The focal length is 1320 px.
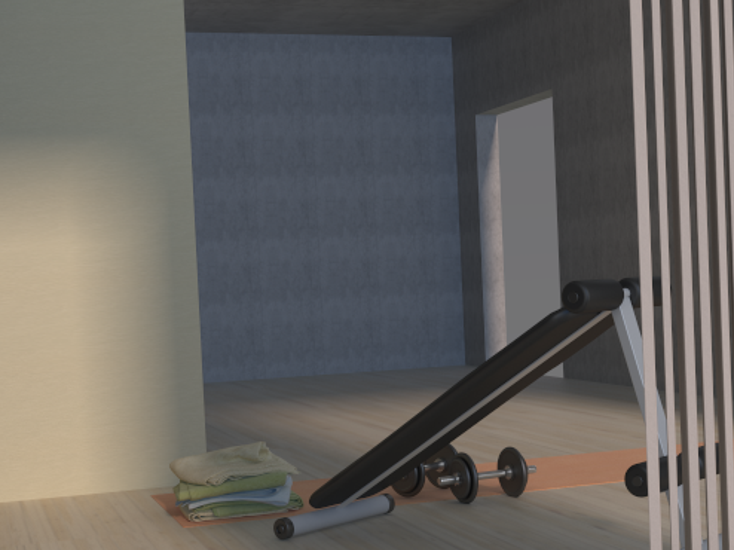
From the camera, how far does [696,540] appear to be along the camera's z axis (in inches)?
71.7

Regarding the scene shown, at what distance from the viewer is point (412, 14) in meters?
10.1

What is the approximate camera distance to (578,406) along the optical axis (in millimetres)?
7371

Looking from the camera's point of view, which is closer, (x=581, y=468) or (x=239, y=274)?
(x=581, y=468)

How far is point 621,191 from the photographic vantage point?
8451 mm

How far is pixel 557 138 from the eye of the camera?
9307 millimetres

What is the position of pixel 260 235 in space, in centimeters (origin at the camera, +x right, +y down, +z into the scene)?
(-85, -31, 1065)

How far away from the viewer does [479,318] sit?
1083cm

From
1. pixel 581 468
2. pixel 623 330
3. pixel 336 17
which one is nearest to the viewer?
pixel 623 330

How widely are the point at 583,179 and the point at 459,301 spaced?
246 centimetres

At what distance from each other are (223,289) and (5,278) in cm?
559

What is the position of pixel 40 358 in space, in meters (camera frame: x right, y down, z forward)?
(-1.23, 0.32, 5.00)

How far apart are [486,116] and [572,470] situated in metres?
6.09

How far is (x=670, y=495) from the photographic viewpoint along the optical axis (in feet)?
5.95

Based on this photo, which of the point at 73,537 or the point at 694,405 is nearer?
the point at 694,405

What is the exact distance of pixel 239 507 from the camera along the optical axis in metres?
4.36

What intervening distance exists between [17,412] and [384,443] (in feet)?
5.98

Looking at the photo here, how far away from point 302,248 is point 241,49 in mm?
1656

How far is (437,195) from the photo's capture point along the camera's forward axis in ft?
36.5

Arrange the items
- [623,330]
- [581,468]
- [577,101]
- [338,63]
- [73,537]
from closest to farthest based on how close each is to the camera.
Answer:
[623,330], [73,537], [581,468], [577,101], [338,63]

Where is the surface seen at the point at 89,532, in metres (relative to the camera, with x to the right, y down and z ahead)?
(-0.89, 0.83, 4.23)

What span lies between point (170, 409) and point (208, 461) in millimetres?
640
